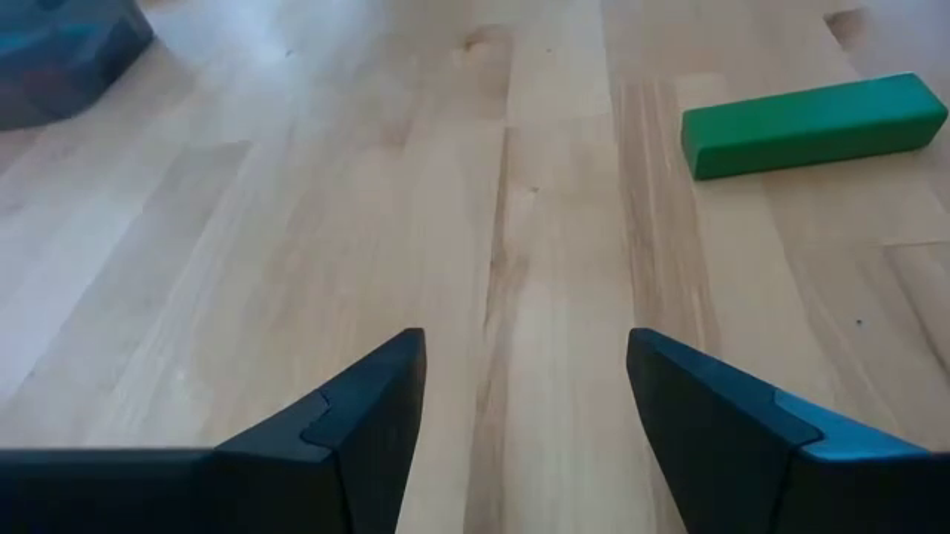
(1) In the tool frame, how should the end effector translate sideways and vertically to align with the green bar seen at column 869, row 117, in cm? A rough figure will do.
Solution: Move 12 centimetres to the right and 5 centimetres up.
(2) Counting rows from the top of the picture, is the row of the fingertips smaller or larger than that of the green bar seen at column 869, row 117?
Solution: The row number is larger for the fingertips.
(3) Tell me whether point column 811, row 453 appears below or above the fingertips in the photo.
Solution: In the photo, point column 811, row 453 is below the fingertips.
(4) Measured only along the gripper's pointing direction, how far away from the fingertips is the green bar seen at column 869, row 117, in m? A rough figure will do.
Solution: Approx. 0.07 metres.
